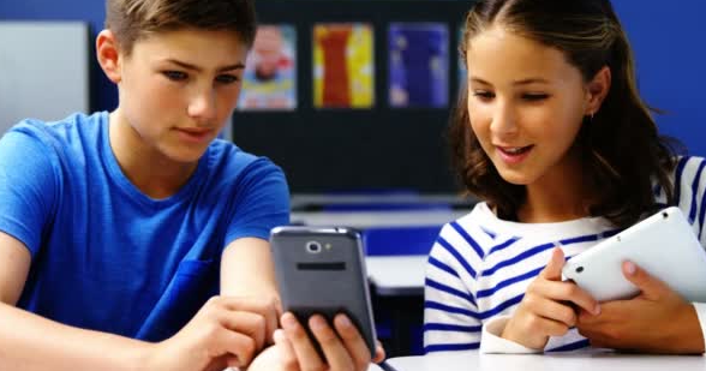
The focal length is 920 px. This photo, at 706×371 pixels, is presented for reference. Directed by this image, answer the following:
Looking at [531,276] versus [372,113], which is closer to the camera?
[531,276]

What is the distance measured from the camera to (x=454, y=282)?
178 cm

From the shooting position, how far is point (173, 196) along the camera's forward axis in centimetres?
164

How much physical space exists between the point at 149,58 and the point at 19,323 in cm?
48

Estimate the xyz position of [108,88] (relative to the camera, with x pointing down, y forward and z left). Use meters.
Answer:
(-0.62, 5.88, 1.57)

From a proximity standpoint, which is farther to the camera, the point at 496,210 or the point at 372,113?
the point at 372,113

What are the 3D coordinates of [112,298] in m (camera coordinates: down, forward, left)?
(0.19, 1.58, 0.41)

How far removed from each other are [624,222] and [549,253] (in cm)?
15

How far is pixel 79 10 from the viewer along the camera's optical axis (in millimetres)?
5934

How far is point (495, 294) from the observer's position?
175cm

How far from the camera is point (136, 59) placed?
1550 mm

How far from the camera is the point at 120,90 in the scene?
1634mm

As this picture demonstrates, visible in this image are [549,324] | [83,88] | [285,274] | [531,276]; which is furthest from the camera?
[83,88]

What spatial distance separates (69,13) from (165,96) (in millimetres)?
4784

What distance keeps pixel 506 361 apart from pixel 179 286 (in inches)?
22.2

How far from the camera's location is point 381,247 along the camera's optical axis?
3776mm

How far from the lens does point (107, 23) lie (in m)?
1.66

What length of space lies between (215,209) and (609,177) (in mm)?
747

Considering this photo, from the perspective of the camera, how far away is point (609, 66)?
175cm

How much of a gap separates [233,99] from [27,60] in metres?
4.35

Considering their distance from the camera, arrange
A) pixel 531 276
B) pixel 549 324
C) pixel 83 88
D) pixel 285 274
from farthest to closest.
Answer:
pixel 83 88 → pixel 531 276 → pixel 549 324 → pixel 285 274

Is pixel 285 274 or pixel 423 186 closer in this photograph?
pixel 285 274

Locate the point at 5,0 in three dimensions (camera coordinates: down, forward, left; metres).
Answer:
(-1.19, 5.90, 2.24)
